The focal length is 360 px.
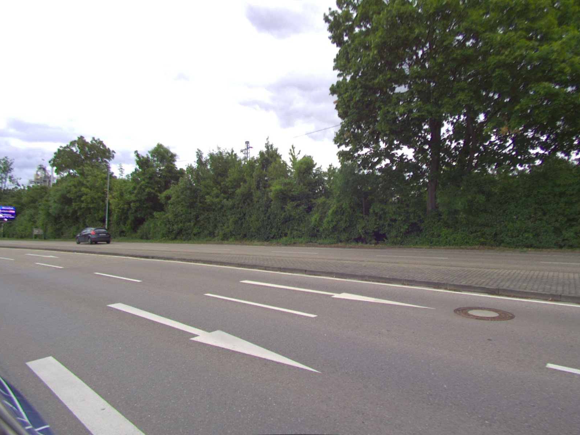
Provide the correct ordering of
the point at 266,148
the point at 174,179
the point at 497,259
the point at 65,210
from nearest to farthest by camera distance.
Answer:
the point at 497,259
the point at 266,148
the point at 174,179
the point at 65,210

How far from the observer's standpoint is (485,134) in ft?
57.0

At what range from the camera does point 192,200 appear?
31.3 m

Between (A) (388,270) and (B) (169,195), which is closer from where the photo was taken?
(A) (388,270)

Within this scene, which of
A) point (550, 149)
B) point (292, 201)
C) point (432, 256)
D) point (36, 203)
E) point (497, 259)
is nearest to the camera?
point (497, 259)

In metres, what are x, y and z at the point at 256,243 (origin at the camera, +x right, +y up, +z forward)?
(-2.34, -1.79, 25.54)

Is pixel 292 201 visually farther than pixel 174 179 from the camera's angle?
No

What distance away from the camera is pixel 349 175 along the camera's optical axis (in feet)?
67.8

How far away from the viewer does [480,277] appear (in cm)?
805

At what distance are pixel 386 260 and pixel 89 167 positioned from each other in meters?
45.7

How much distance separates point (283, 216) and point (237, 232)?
15.4 ft

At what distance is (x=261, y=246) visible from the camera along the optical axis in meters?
23.8

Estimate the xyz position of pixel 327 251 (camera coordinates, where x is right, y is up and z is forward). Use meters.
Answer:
(1.91, -1.69, 18.40)

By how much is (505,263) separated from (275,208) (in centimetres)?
1560

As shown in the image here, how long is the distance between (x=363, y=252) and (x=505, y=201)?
7155 millimetres

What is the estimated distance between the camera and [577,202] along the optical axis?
50.2 feet

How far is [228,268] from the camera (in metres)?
11.9

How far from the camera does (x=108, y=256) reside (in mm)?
18496

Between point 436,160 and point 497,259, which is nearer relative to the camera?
point 497,259

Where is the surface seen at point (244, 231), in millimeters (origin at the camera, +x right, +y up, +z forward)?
(-3393, -973, 26972)

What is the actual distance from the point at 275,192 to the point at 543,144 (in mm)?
18161

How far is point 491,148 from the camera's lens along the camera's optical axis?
18.7 m

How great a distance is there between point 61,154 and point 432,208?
47.9m
